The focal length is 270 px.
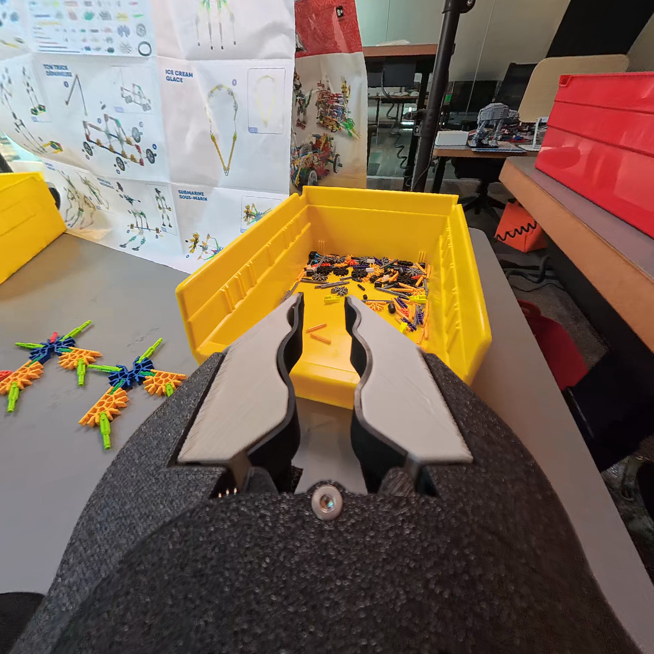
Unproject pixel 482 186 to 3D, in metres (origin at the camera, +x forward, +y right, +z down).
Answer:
(2.143, 1.214, -1.095)

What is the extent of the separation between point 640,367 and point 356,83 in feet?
1.402

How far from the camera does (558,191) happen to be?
32.5 cm

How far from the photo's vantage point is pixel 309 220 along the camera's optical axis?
16.64 inches

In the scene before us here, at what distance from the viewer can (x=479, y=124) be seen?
52.74 inches

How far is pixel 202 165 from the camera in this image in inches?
15.62

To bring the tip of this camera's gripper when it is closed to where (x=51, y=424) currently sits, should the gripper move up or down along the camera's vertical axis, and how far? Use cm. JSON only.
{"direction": "down", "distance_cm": 9.7}

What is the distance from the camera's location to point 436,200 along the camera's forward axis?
1.182 feet

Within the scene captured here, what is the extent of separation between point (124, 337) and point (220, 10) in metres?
0.398

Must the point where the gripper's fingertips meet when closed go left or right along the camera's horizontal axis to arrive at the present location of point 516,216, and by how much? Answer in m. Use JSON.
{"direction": "right", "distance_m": 1.276}

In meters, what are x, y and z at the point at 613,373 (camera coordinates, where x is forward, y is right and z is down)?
(0.282, 0.295, 0.048)

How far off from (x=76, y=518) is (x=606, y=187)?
0.524 m

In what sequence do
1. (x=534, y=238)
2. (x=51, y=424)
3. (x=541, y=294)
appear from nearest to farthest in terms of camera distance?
(x=51, y=424)
(x=541, y=294)
(x=534, y=238)

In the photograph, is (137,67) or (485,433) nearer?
(485,433)

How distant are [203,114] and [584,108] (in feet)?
1.513

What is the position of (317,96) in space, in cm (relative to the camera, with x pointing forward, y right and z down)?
(39.9, -1.4, -33.6)

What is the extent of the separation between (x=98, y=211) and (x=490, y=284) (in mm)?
717

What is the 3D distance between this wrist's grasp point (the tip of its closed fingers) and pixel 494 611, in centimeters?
12.8

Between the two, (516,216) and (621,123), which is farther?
(516,216)

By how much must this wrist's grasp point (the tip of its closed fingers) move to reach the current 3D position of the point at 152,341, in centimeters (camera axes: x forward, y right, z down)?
(15.6, -19.6, 3.1)

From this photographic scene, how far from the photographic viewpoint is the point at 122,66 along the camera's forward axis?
365mm

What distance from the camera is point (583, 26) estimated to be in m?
1.116

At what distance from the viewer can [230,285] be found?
255mm

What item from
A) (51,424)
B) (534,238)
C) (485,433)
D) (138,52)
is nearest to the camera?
(485,433)

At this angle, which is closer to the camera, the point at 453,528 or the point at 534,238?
the point at 453,528

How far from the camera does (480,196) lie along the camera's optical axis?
2.182 metres

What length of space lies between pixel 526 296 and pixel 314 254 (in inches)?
62.74
